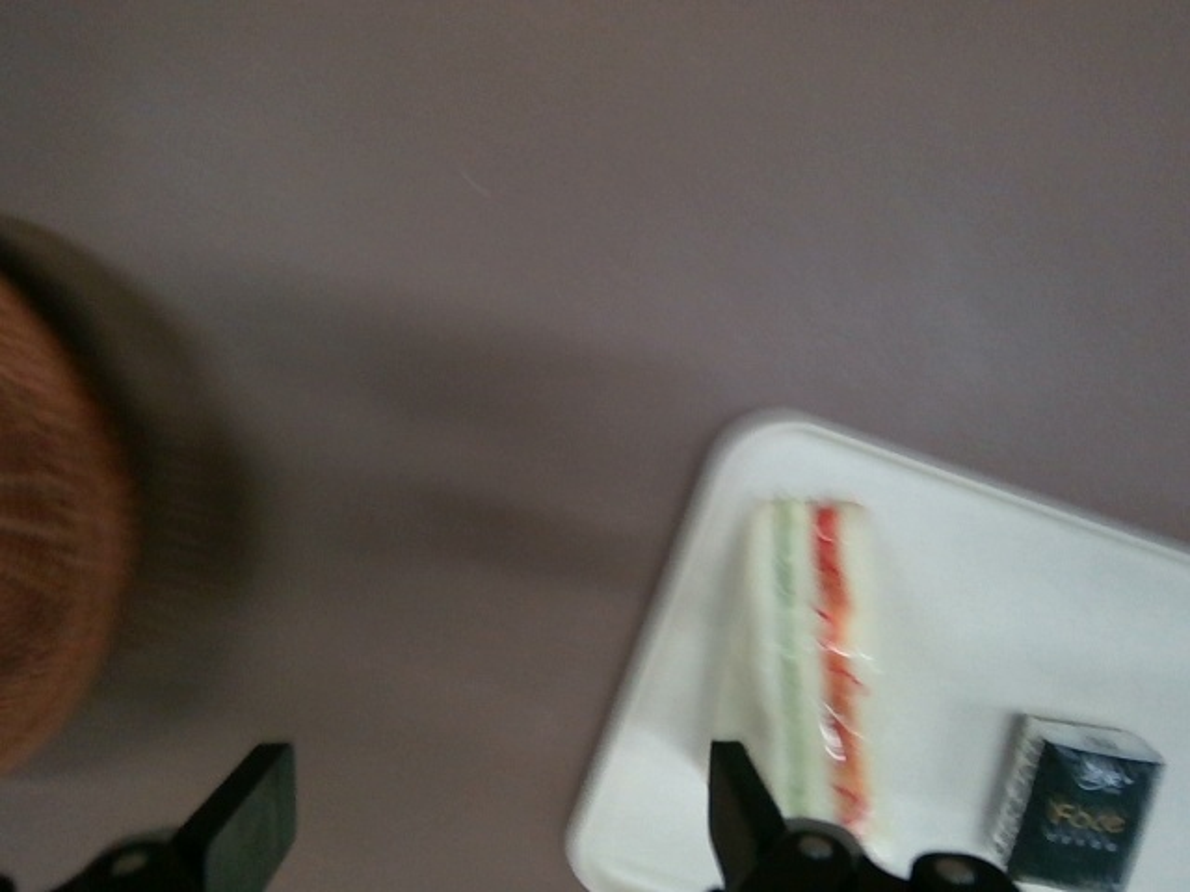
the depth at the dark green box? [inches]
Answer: It's roughly 12.3 inches from the lens.
